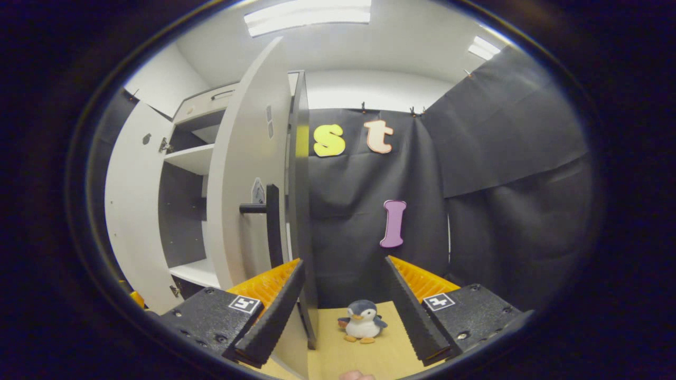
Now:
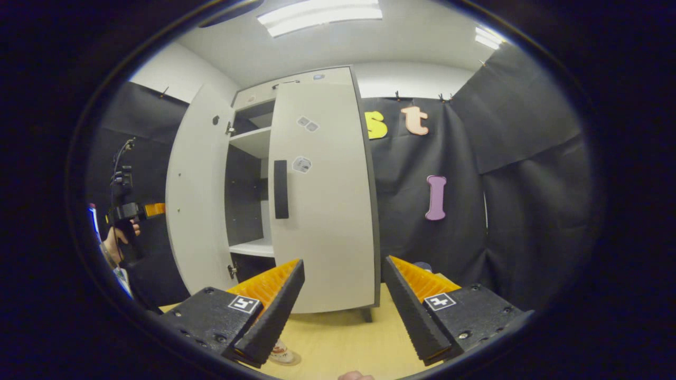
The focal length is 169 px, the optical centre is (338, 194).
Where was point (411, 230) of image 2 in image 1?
[363, 257]
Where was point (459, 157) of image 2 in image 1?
[423, 179]
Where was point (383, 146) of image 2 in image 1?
[338, 165]
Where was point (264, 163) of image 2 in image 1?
[205, 181]
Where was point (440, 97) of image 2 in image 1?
[411, 110]
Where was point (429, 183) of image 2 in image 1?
[386, 208]
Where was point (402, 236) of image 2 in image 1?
[353, 262]
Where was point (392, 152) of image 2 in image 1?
[347, 172]
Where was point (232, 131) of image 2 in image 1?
[168, 147]
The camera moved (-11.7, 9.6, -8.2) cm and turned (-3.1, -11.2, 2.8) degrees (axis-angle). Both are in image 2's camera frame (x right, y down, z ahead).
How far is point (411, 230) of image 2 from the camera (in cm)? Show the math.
Match in image 1: (363, 257)
Lens distortion: too large to triangulate
Depth ~ 92.5 cm
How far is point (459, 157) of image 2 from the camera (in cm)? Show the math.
Match in image 1: (423, 179)
Lens distortion: too large to triangulate
Depth ~ 86.5 cm
